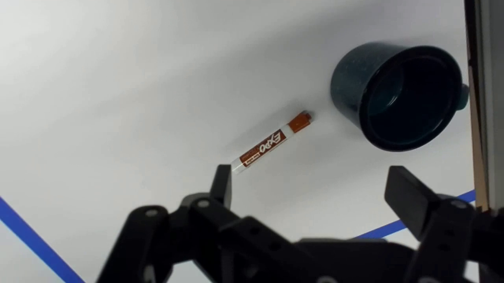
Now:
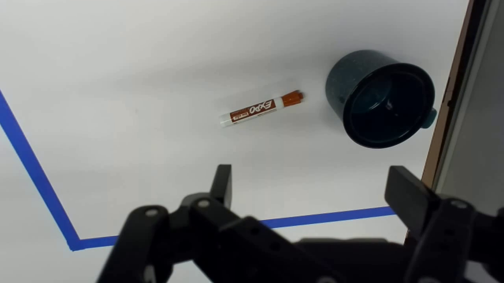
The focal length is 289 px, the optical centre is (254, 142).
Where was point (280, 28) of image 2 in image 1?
[263, 53]
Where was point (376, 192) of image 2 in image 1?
hidden
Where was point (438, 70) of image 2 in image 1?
[452, 41]
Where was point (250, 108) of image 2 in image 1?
[260, 147]
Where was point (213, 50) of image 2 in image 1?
[201, 97]
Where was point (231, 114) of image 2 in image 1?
[241, 158]
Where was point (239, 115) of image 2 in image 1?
[251, 158]
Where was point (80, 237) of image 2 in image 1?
out of view
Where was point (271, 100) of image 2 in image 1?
[278, 132]
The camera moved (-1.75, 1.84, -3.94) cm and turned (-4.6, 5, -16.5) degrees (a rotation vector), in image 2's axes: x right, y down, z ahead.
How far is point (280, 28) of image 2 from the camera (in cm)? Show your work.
In image 1: (263, 53)
Lens distortion: small
Corrected for the turn = (263, 53) rotated by (4.6, -5, 16.5) degrees = (267, 30)
Disparity in x = 267 - 280 = -13 px
Pixels from centre = 267 - 254 = 13 px
Depth = (focal length * move right - pixels from centre * move ahead) / disparity = (289 * (-1.75) - 13 * (-3.94)) / (-13) = (-505.75 - (-51.22)) / (-13) = -454.53 / (-13) = 35.0 cm
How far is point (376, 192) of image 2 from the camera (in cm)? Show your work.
In image 1: hidden, so can't triangulate
Depth ~ 50.5 cm
